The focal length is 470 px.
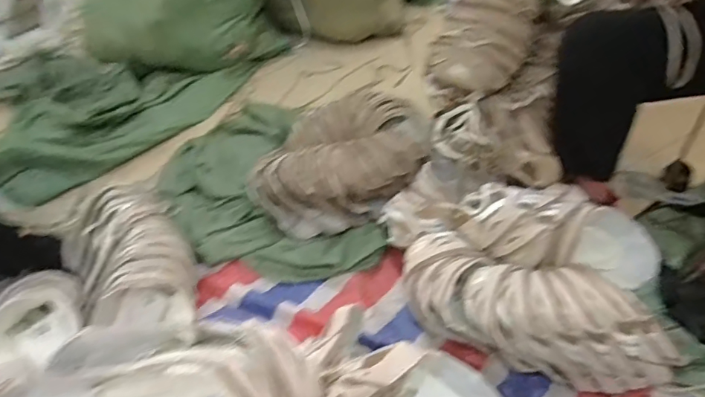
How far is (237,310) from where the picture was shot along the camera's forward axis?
1010mm

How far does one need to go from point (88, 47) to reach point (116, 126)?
1.608 feet

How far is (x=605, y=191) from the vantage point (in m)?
1.01

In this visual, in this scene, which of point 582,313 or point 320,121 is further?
point 320,121

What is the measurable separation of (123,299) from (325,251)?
0.41 metres

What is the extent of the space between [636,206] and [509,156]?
524 mm

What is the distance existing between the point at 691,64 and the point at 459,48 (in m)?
0.40

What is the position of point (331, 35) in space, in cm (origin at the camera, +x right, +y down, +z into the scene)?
(-8.1, -62.2, 177.7)

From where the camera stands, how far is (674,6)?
810mm

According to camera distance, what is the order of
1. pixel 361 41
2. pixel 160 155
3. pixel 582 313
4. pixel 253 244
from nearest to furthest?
pixel 582 313 → pixel 253 244 → pixel 160 155 → pixel 361 41

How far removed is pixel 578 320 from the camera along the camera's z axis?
741 millimetres

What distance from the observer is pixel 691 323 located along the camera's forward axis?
2.877ft

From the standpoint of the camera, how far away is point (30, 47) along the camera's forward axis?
189.2 cm

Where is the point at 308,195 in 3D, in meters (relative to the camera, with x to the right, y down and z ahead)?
(-0.099, -0.006, 1.066)

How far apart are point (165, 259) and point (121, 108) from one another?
2.761ft

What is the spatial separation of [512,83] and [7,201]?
1250 mm

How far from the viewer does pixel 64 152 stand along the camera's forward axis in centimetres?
140.4

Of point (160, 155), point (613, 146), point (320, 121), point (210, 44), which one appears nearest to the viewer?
point (613, 146)

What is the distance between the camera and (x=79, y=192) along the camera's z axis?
1277 mm

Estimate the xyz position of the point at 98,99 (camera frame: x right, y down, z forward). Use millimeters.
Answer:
(-872, -341, 1602)

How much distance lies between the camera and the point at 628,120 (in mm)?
898

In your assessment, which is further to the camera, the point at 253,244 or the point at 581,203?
the point at 253,244

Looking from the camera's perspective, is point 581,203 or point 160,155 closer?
point 581,203
